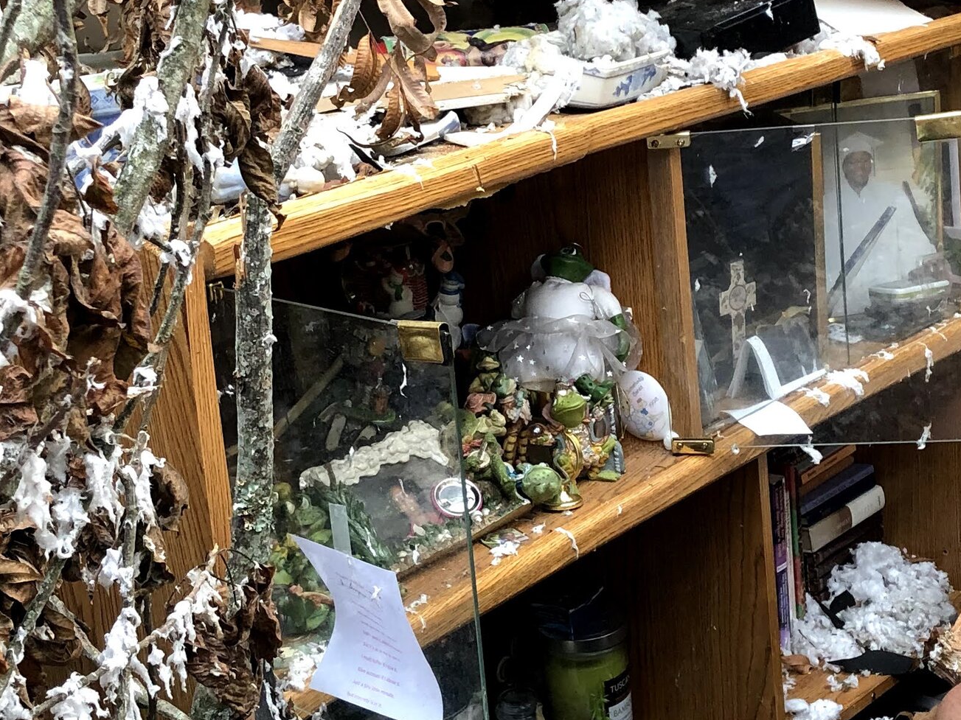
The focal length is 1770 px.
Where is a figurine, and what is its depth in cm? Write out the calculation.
Position in the image: (490, 429)
Opposite edges: (487, 350), (493, 493)
Apparent span = √((493 - 487)² + (493 - 350)²) = 143 px
Actual span ≈ 14.4 cm
Depth = focal length × actual span / apparent span = 1770 × 14.4 / 143 = 178.2 cm
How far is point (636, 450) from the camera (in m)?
1.928
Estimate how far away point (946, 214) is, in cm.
229.3
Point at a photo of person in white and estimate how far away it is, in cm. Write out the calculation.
Position in the image: (871, 232)
Opposite edges: (856, 335), (866, 129)
Apparent span = √((866 - 856)² + (335 - 129)²) = 206 px
Actual span ≈ 25.4 cm
Depth = focal length × actual span / apparent span = 1770 × 25.4 / 206 = 218.2 cm
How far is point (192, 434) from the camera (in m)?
1.345
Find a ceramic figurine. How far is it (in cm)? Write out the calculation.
Position in the image: (566, 323)
Opposite edges: (507, 362), (613, 291)
Apparent span = √((613 - 507)² + (362 - 291)²) = 128 px
Actual span ≈ 13.5 cm
Depth = focal length × actual span / apparent span = 1770 × 13.5 / 128 = 186.7 cm
